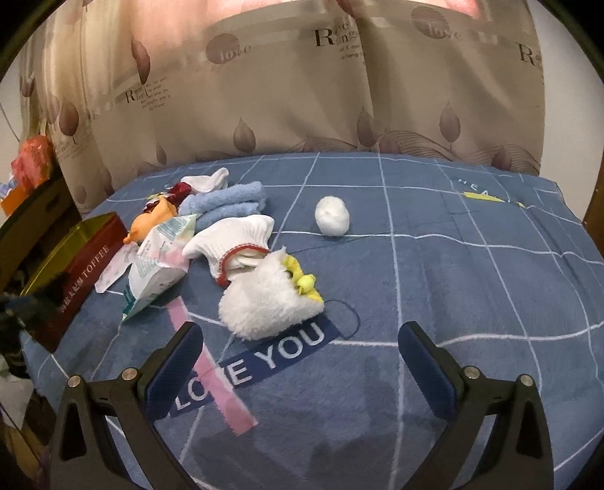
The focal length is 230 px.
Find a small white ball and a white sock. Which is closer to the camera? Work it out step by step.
Small white ball: pixel (332, 216), depth ≈ 22.4 cm
White sock: pixel (234, 237), depth ≈ 20.2 cm
Depths: 20.2 < 22.4
Answer: white sock
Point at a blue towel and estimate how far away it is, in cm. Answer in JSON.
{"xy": [226, 201], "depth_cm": 26.5}
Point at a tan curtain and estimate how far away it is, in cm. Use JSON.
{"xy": [302, 94], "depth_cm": 38.6}
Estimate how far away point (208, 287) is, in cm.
20.8
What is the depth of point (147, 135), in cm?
49.6
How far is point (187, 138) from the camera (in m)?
0.486
